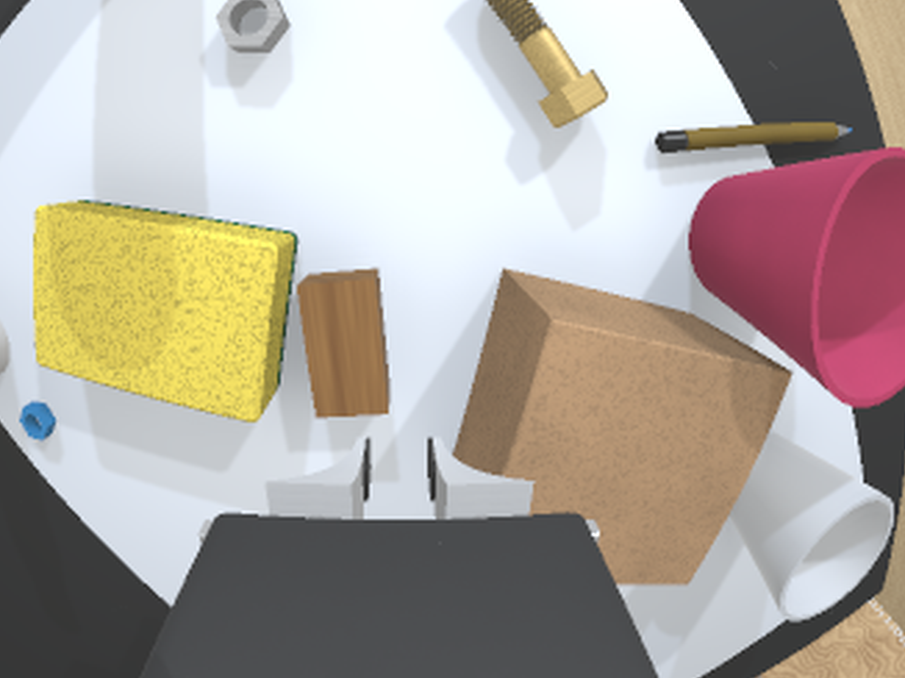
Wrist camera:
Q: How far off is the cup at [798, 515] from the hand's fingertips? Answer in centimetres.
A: 18.5 centimetres.
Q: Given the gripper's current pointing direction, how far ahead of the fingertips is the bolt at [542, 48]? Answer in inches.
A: 2.3 inches.
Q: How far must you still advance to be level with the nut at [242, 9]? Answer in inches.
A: 3.0 inches.
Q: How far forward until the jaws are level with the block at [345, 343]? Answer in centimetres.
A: 5.6 centimetres.
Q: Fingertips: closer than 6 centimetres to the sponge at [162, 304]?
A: No.
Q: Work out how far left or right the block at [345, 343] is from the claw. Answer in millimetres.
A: Left 21 millimetres.
